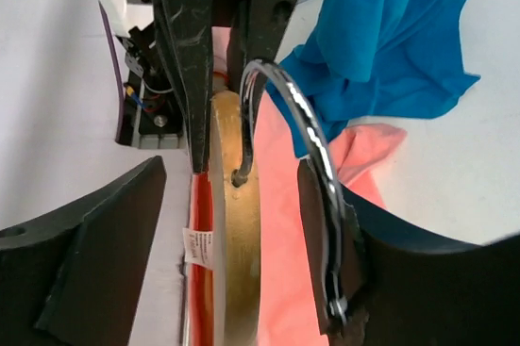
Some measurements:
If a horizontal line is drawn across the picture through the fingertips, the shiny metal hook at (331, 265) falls below it.
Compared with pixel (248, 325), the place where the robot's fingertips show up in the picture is higher.
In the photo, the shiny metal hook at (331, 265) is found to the right of the gripper.
